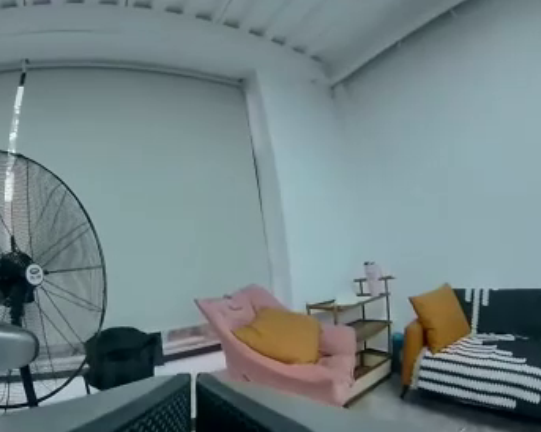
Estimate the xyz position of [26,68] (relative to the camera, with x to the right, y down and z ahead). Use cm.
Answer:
(-153.8, -115.8, 100.0)

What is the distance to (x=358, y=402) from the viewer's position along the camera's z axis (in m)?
1.308

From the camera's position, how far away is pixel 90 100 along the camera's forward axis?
49.41 inches

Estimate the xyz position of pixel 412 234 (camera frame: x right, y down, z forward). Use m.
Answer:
(1.170, 0.111, 1.945)

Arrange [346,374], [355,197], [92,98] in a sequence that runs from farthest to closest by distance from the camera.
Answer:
[355,197], [92,98], [346,374]

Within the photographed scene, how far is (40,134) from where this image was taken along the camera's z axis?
3.316ft

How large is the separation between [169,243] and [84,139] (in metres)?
0.867

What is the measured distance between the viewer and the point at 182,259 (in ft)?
4.508

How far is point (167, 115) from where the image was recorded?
1566 mm

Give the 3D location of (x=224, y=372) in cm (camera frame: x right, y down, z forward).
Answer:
(-21.9, 88.9, 115.3)

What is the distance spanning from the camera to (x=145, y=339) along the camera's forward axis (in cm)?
98.7

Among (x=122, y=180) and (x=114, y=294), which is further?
(x=122, y=180)

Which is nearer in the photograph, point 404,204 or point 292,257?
point 292,257

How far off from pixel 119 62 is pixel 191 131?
0.786 meters

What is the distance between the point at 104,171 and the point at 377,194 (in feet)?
7.113

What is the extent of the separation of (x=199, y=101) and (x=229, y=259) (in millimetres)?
1234

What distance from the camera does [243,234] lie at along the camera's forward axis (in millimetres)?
1690

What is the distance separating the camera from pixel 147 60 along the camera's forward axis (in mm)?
1535

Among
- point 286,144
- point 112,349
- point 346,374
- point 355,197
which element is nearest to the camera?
point 112,349

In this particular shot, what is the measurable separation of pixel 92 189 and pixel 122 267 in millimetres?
503

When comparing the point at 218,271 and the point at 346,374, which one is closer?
the point at 346,374

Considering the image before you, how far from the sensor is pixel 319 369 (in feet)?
2.515

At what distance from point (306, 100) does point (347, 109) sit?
1.562ft
